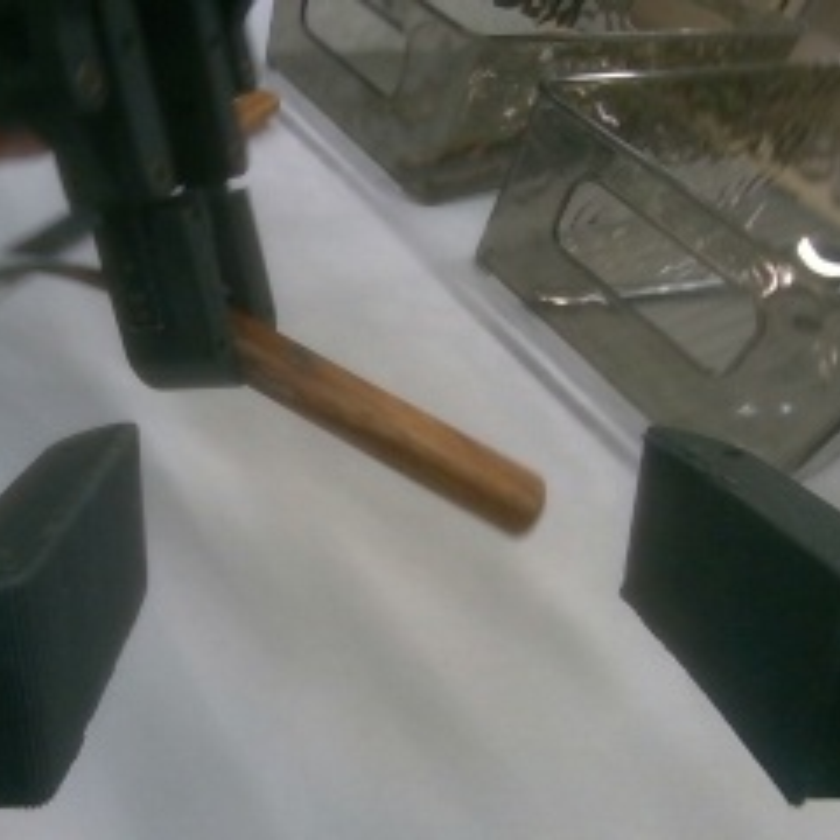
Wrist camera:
[request] distance camera the handle
Answer in inches.
[reply] approximately 6.4 inches
[request] Planning a pinch grasp on the handle: how wide is it, in inches?
[reply] approximately 0.5 inches
[request] Need the handle's length. Answer in inches.
[reply] approximately 2.9 inches
